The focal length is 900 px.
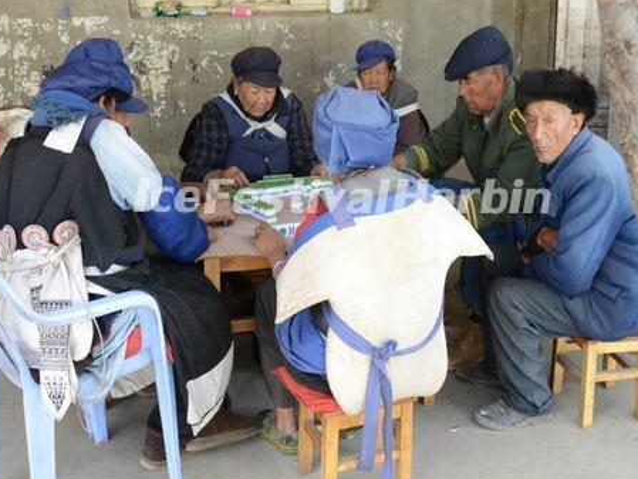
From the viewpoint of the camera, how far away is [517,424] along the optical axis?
11.5ft

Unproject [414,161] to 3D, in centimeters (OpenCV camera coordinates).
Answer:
(48, -39, 452)

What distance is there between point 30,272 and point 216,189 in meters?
1.41

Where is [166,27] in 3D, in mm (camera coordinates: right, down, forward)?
(-1004, -1400, 5935)

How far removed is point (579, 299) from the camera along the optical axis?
10.9 feet

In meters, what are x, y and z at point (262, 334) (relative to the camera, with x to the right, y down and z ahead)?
(-0.20, 0.34, 3.28)

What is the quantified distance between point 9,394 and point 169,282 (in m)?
1.12

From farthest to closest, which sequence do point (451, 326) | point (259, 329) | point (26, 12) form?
point (26, 12) > point (451, 326) > point (259, 329)

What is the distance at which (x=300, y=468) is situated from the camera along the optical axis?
3.22 metres

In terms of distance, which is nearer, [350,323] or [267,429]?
[350,323]

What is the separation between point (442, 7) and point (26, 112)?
298 centimetres

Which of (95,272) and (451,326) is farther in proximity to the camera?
(451,326)

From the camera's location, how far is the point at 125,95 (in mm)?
3078

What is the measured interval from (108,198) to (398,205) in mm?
916

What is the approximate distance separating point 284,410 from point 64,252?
1049 mm

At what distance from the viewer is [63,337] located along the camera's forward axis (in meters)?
2.62

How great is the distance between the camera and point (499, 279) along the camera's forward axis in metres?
3.47

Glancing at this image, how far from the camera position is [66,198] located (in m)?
2.78

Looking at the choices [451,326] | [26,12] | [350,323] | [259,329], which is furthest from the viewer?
[26,12]

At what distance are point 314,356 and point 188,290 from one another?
567 mm

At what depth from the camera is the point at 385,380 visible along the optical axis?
2.78 m

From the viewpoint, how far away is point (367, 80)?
508 cm

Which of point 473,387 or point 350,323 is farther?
point 473,387
